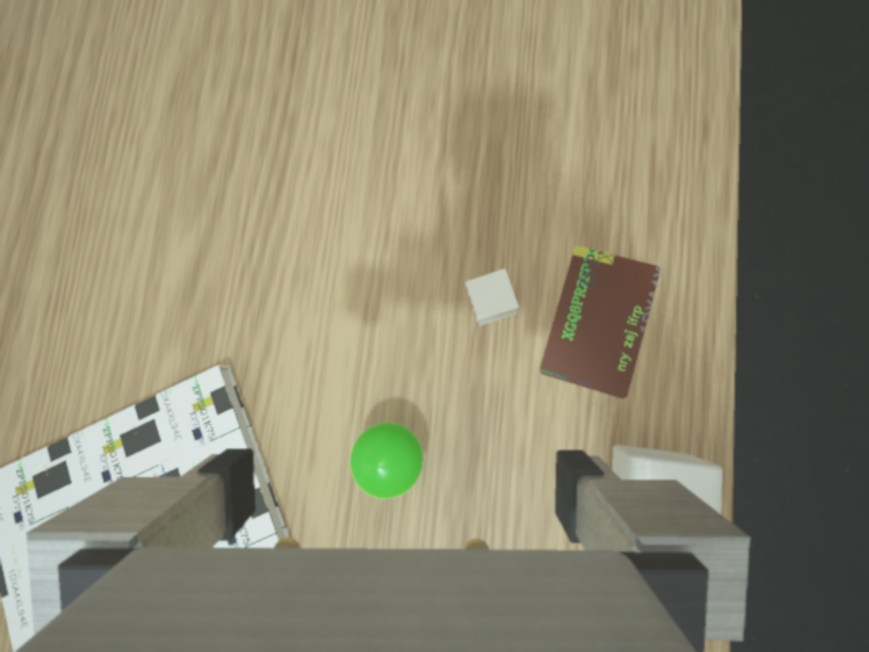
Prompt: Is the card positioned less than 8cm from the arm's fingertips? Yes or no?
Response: no

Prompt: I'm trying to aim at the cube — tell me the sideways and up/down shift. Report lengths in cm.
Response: 4.2cm right, 5.5cm up

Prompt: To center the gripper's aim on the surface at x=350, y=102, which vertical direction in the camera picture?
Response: up

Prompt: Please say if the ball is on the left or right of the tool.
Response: left

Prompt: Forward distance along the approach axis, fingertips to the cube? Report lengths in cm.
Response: 12.3cm

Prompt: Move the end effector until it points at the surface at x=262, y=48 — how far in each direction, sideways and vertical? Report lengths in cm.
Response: 12.5cm left, 24.5cm up

